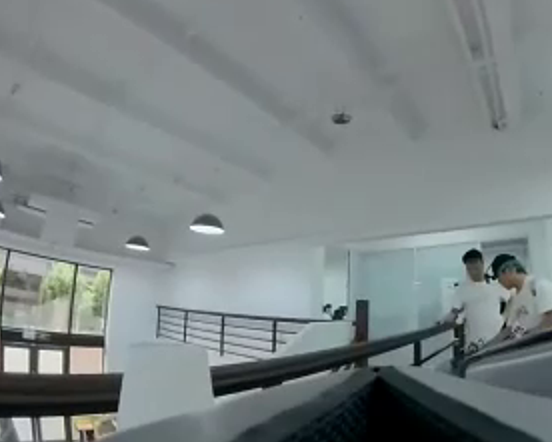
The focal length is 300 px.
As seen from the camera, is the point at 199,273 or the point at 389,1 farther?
the point at 199,273

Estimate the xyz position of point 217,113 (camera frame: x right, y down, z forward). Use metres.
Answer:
(-0.850, -1.472, 4.168)

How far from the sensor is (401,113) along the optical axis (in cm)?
348.4

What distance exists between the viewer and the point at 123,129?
14.624 ft

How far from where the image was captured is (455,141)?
349.8 centimetres

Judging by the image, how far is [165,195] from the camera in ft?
19.943

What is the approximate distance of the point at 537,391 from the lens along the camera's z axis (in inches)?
4.43

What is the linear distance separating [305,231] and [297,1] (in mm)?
3340

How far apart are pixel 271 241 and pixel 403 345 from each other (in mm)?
3737

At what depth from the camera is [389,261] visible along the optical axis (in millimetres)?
5387

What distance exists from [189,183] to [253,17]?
356.0 cm

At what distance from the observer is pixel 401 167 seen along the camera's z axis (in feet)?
13.129

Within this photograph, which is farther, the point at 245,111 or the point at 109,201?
the point at 109,201

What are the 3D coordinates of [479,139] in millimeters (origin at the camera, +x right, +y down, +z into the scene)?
(2589, -1117, 3257)

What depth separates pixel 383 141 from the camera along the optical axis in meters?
4.285

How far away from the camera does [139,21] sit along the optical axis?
9.017 feet

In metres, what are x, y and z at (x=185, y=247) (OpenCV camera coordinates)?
(-1.996, 0.559, 6.790)

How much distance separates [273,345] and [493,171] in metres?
4.193

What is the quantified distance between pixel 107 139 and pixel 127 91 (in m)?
1.145

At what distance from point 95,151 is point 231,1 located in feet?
11.758

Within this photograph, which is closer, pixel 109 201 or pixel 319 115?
pixel 319 115

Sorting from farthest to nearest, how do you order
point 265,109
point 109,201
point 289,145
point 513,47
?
point 109,201, point 289,145, point 265,109, point 513,47

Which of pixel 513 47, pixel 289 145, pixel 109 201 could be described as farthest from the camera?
pixel 109 201
